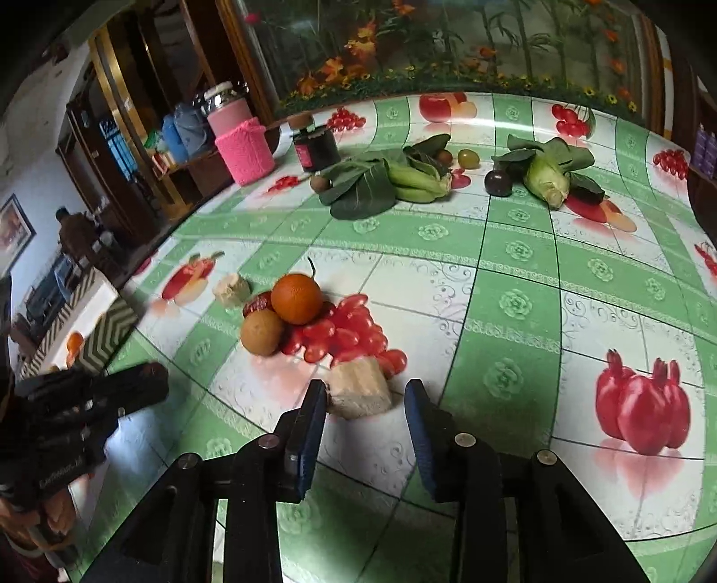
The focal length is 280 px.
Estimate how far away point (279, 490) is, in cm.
6.4
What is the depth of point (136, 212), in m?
2.47
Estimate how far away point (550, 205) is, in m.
0.20
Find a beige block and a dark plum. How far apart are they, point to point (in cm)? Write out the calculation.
Beige block: pixel (359, 390), depth ~ 10.9 cm
Dark plum: pixel (498, 183), depth ~ 20.8 cm
Offset in the image plane ~ 19.9 cm
Depth offset = 20.8 - 10.9 = 9.9 cm
Distance = sqrt(offset in the image plane**2 + depth offset**2) = sqrt(19.9**2 + 9.9**2) = 22.2 cm
